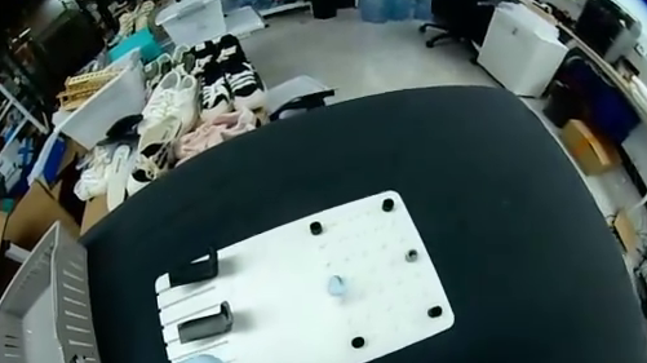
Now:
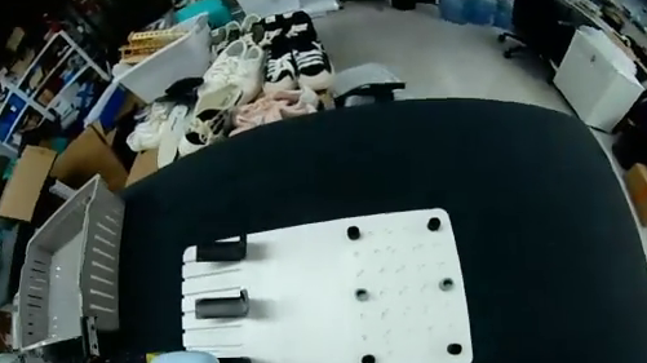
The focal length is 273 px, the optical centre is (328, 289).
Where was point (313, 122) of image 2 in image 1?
[257, 135]
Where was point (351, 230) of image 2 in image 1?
[314, 226]
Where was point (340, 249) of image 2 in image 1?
[306, 246]
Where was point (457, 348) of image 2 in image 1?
[437, 310]
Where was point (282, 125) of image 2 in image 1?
[227, 145]
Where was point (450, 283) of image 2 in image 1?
[414, 254]
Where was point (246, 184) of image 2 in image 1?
[203, 206]
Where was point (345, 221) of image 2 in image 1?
[306, 219]
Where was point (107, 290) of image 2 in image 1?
[85, 338]
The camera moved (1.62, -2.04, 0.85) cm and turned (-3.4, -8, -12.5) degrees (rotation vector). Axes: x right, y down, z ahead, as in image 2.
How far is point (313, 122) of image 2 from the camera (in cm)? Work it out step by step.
In image 1: (257, 135)
Lens distortion: too large to triangulate
Depth by eye ≈ 31.1 cm
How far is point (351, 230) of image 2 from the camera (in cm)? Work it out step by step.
In image 1: (314, 226)
Lens distortion: small
With the camera's turn undone = (314, 226) rotated by (3.4, 8, 12.5) degrees = (368, 211)
Disparity in y = 211 - 230 = -19 px
Pixels from centre = 211 - 289 = -78 px
Depth = (focal length × move down - pixels from centre × move ahead) / disparity = (273 × (-2.04) - (-78) × 0.85) / (-19) = (-556.92 - (-66.3)) / (-19) = -490.62 / (-19) = 25.8 cm
